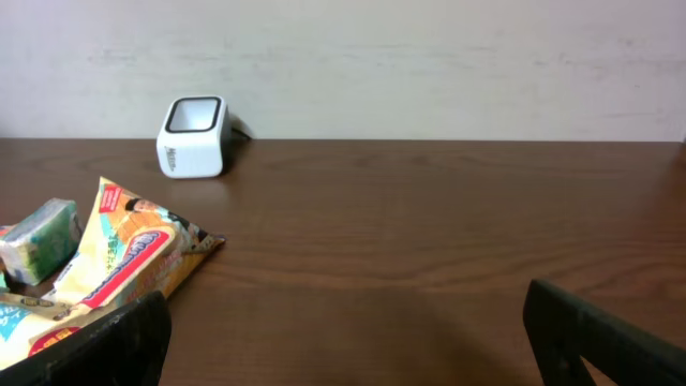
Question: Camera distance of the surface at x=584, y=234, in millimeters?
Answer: Looks like 383 mm.

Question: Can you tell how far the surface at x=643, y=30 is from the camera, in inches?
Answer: 20.0 in.

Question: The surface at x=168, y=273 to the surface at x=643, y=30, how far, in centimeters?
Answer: It comes to 70.0 cm.

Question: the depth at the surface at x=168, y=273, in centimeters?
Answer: Depth: 29.7 cm.

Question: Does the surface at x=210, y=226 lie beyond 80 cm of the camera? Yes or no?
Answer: No.

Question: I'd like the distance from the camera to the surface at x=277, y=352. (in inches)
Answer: Somewhere near 10.5 in.

